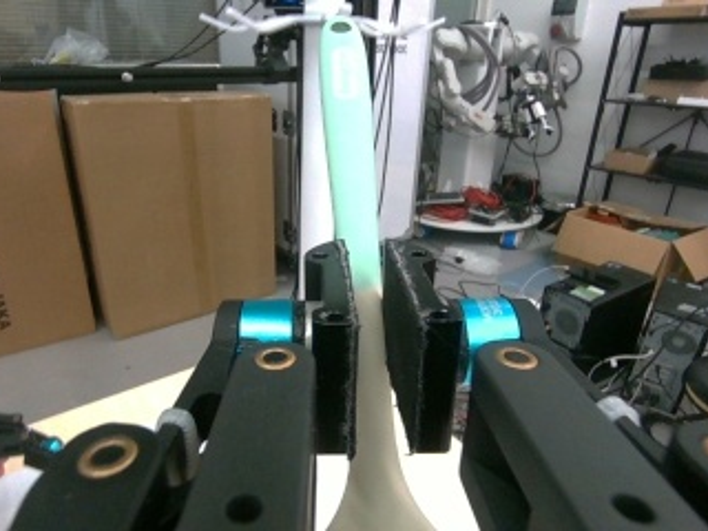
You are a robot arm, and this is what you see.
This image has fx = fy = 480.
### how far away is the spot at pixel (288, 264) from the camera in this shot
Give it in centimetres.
Close to 253 centimetres.

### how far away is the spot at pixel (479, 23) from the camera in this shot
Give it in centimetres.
Close to 269 centimetres.

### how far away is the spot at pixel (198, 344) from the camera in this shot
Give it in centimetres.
Close to 189 centimetres.

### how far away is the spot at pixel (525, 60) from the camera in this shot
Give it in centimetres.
Close to 296 centimetres.

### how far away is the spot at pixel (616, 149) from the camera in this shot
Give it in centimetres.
Close to 286 centimetres.

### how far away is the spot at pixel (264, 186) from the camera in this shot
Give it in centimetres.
Close to 205 centimetres.

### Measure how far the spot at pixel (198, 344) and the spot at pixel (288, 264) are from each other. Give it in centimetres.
roughly 77 centimetres

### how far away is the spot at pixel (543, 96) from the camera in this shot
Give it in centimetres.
About 298 centimetres.

